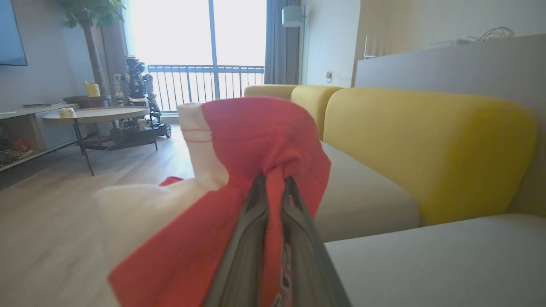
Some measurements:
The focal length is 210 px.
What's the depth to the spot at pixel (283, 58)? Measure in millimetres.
3467 mm.
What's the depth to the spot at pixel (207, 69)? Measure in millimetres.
3592 mm.
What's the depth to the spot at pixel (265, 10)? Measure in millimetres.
3335 mm.
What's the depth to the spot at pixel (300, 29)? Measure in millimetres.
3272 mm.
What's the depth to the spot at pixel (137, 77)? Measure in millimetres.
2376 mm.
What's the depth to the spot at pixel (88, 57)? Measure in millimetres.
2666 mm.
